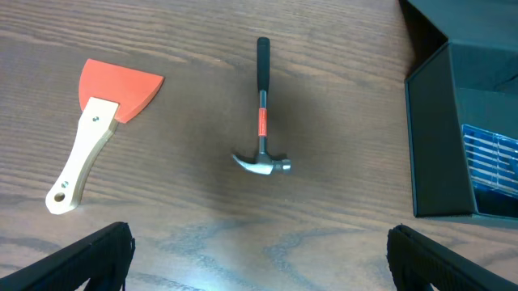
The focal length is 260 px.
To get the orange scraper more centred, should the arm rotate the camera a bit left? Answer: Yes.
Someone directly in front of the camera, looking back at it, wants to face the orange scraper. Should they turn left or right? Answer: Right.
